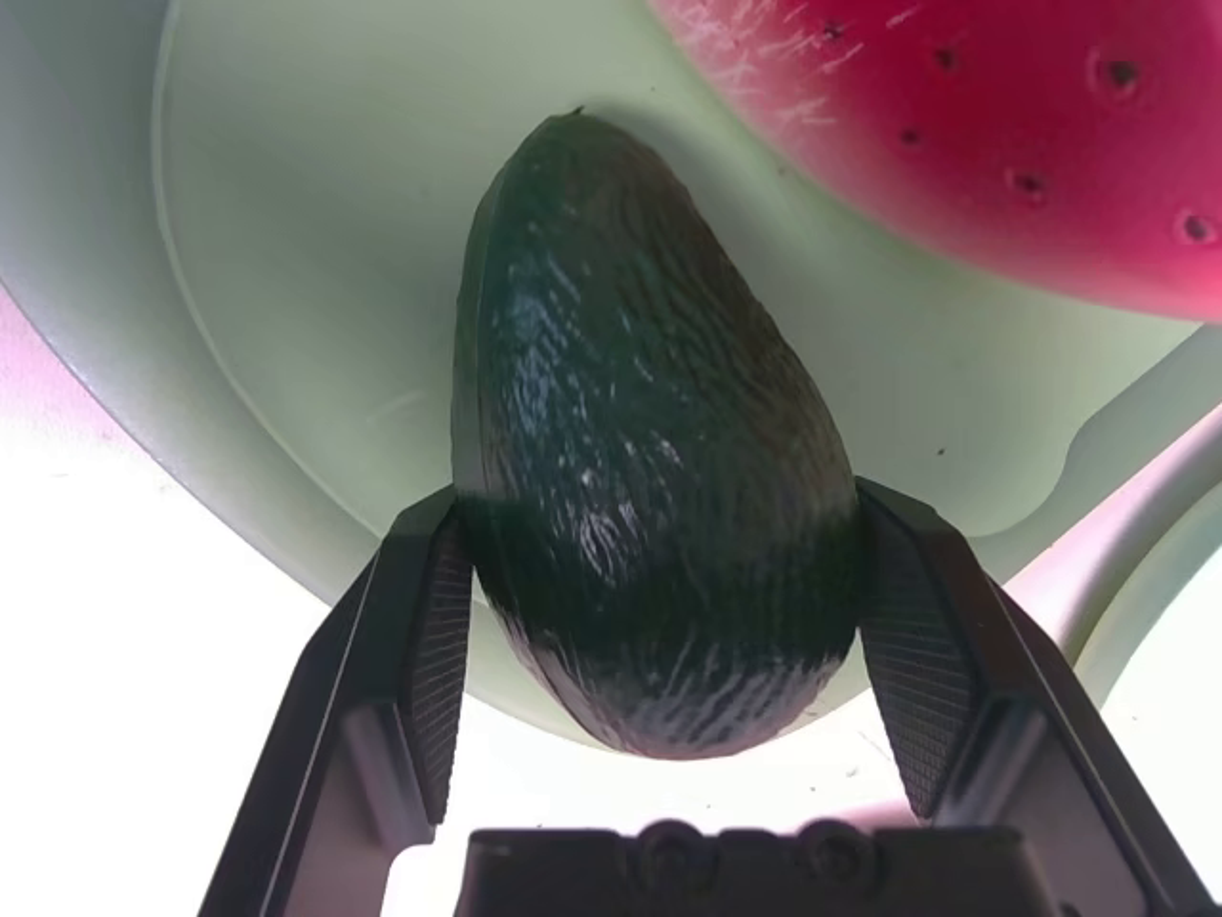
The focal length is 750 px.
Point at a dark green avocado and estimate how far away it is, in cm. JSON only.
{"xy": [631, 383], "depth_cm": 8.7}
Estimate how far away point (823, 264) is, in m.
0.131
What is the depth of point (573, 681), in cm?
9.6
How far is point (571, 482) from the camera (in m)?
0.088
